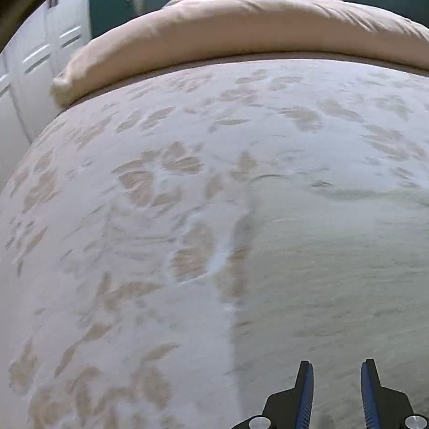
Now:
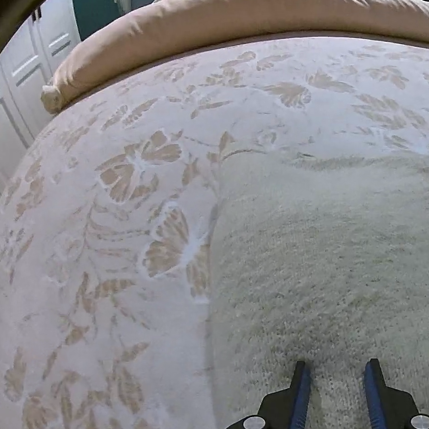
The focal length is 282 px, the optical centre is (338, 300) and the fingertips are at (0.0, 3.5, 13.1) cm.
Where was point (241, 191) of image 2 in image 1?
[269, 214]
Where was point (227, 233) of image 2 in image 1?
[257, 250]
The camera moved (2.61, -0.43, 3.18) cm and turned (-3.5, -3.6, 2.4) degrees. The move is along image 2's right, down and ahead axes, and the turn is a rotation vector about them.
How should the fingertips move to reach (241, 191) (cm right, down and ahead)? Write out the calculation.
Match in image 1: (269, 214)
Lens distortion: too large to triangulate
Depth by eye ≈ 16.0 cm
Right of the camera ≈ -6.0 cm
Down from the camera ≈ -6.9 cm
Offset = (right, down, depth) - fingertips = (-6.0, -6.9, 16.0) - (0.0, 3.5, 13.1) = (-6.0, -10.4, 2.9) cm
Between the fingers? no
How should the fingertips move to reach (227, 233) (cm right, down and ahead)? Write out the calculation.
Match in image 1: (257, 250)
Lens distortion: too large to triangulate
Depth by eye ≈ 14.6 cm
Right of the camera ≈ -6.2 cm
Down from the camera ≈ -3.8 cm
Offset = (right, down, depth) - fingertips = (-6.2, -3.8, 14.6) - (0.0, 3.5, 13.1) = (-6.2, -7.3, 1.5) cm
Between the fingers? no
